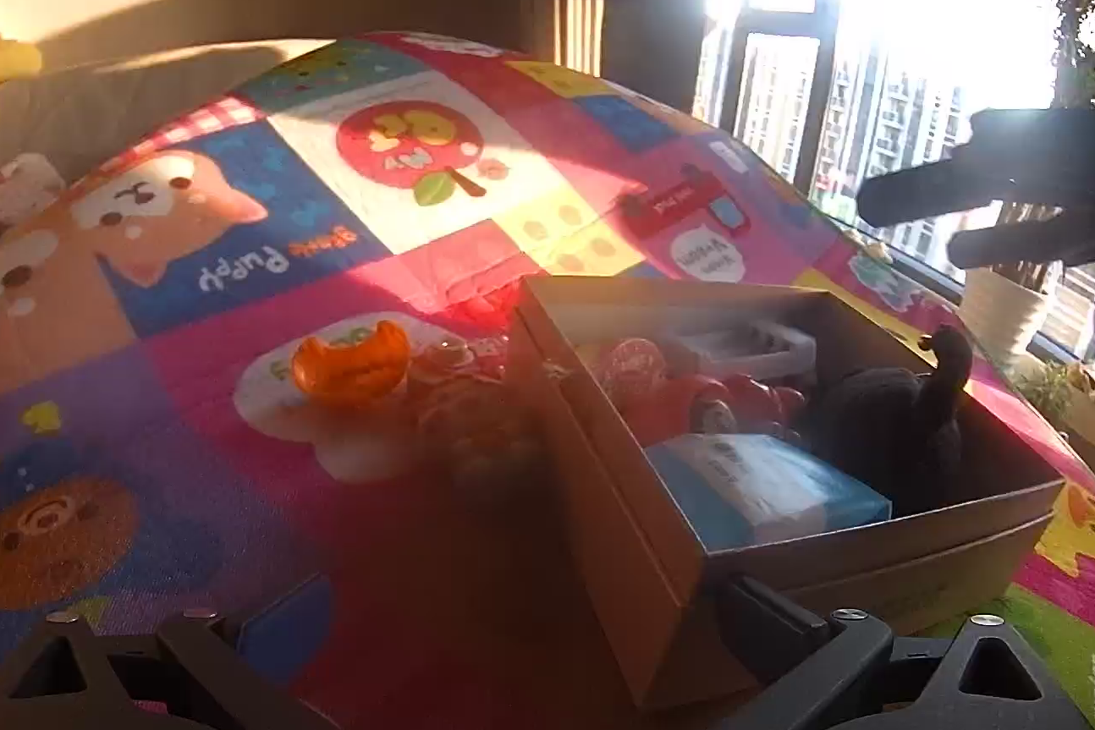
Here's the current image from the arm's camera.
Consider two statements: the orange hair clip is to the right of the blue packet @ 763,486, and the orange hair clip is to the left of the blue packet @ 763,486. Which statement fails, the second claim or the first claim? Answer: The first claim
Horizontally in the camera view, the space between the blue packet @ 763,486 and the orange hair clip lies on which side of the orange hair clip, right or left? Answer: Right
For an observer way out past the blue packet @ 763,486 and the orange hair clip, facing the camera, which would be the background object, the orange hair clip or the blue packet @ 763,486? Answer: The blue packet
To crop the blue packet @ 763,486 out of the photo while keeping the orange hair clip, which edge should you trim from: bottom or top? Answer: Bottom
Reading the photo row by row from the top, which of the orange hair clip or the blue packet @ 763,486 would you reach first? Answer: The orange hair clip
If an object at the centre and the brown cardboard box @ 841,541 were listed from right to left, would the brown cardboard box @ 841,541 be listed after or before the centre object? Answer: Before
